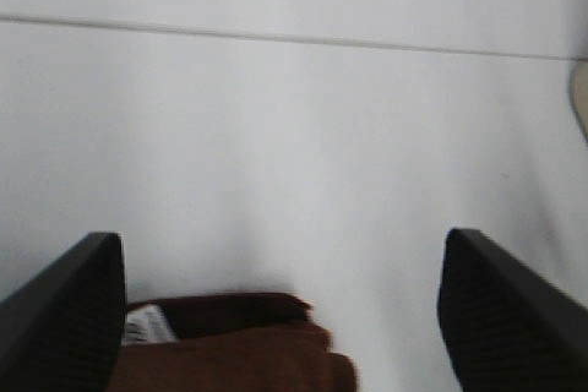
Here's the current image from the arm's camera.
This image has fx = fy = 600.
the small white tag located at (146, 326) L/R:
left
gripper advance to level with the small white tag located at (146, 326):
4.2 in
